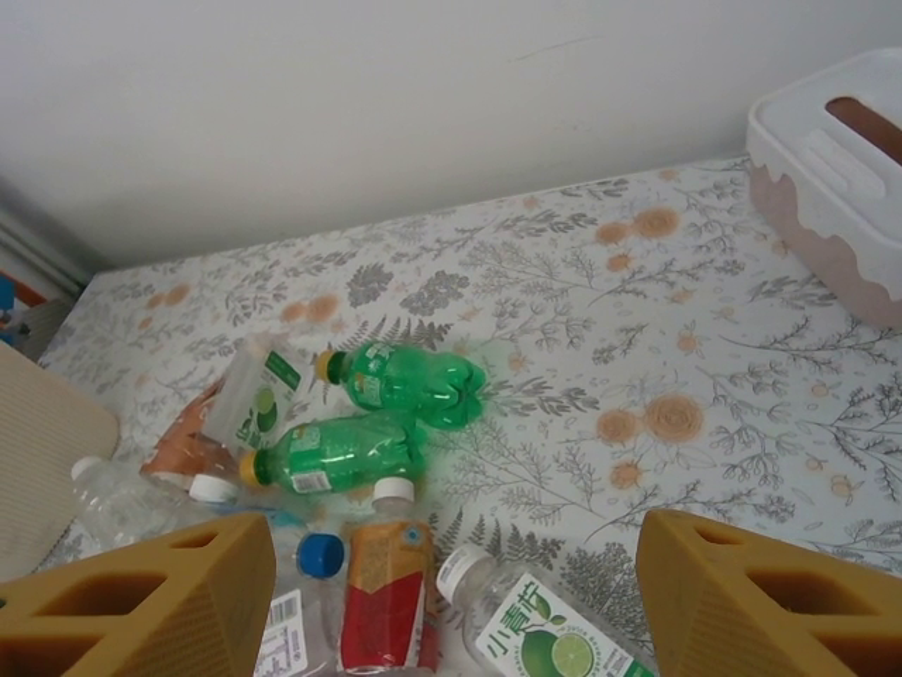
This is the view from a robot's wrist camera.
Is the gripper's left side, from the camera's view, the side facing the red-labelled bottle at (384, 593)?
yes
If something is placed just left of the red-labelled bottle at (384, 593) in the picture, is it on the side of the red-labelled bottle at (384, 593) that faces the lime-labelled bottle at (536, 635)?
no
